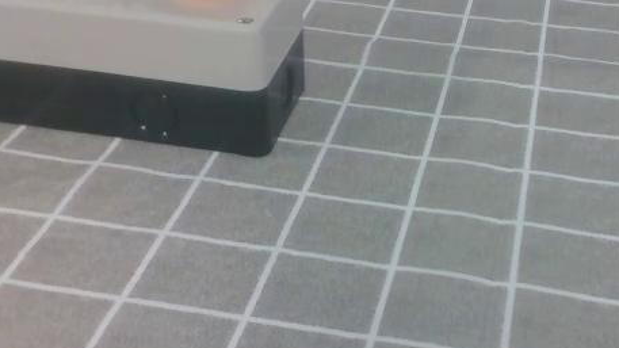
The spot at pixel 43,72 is 3.2 centimetres above the table.
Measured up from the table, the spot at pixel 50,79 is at 2.9 centimetres.
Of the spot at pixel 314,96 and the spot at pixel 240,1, the spot at pixel 314,96 is lower.
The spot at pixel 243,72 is 4.4 centimetres above the table.
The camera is 22.1 centimetres above the table.
